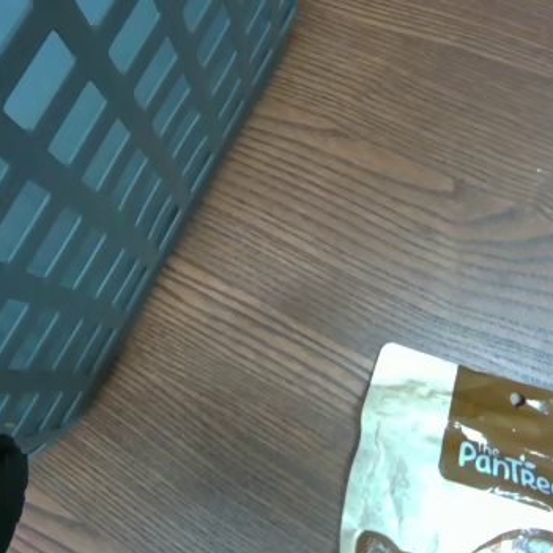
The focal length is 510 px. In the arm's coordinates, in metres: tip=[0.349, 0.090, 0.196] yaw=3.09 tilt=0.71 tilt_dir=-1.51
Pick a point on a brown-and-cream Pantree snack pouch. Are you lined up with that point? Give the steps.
Brown-and-cream Pantree snack pouch: pixel (471, 434)
Going straight down, the gripper lands at: (319, 433)
Offset right in the image ≈ 0.080 m
Offset up in the image ≈ 0.001 m
Image right, in the arm's axes = (cos(yaw), sin(yaw)) = (cos(3.09), sin(3.09)) = (-0.999, 0.052)
Image up, in the arm's axes = (-sin(yaw), cos(yaw)) = (-0.052, -0.999)
Move = offset right * image right + offset up * image up = 0.080 * (-0.999, 0.052) + 0.001 * (-0.052, -0.999) = (-0.080, 0.003) m
Target = tip + move = (0.349, 0.090) + (-0.080, 0.003) = (0.269, 0.093) m
Distance to move = sqrt((-0.080)^2 + 0.003^2) = 0.080 m
Lined up (within 0.02 m)? 0.080 >= 0.02, so no
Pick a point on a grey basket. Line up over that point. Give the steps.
Grey basket: pixel (10, 128)
Going straight down, the gripper lands at: (319, 433)
Offset right in the image ≈ -0.077 m
Offset up in the image ≈ 0.084 m
Image right, in the arm's axes = (cos(yaw), sin(yaw)) = (cos(3.09), sin(3.09)) = (-0.999, 0.052)
Image up, in the arm's axes = (-sin(yaw), cos(yaw)) = (-0.052, -0.999)
Move = offset right * image right + offset up * image up = -0.077 * (-0.999, 0.052) + 0.084 * (-0.052, -0.999) = (0.073, -0.088) m
Target = tip + move = (0.349, 0.090) + (0.073, -0.088) = (0.422, 0.002) m
Distance to move = sqrt(0.073^2 + (-0.088)^2) = 0.114 m
Lined up before moving (within 0.02 m)? 0.114 >= 0.02, so no
